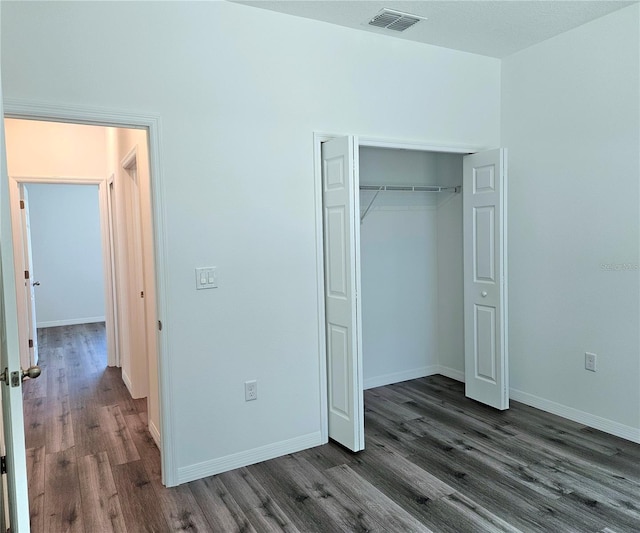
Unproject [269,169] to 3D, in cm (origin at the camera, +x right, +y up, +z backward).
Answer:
(-31, 60, -310)

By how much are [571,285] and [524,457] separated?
1.29m

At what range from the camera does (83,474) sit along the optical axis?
10.0 ft

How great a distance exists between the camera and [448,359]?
4777mm

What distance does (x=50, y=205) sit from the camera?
821 centimetres

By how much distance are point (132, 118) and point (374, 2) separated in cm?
156

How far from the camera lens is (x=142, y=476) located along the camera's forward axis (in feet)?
9.89

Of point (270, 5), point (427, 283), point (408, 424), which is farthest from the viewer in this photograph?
point (427, 283)

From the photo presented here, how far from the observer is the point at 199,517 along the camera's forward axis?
8.38 ft

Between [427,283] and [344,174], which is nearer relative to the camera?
[344,174]

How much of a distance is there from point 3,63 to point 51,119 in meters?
0.31

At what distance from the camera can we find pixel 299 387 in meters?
3.30

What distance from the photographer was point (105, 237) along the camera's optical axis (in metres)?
5.48

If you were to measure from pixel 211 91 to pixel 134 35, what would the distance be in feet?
1.57

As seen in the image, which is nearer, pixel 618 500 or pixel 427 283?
pixel 618 500

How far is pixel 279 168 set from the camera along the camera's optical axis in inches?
123

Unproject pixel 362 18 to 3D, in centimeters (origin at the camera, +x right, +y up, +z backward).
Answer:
(27, 157, -317)

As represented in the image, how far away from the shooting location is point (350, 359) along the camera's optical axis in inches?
127

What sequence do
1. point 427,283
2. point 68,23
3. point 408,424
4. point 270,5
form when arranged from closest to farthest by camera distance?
point 68,23
point 270,5
point 408,424
point 427,283

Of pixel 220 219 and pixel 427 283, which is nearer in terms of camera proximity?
pixel 220 219

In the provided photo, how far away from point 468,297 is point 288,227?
68.6 inches

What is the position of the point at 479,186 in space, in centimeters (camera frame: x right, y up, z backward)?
(124, 62, -390)

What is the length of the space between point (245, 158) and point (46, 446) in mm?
2449
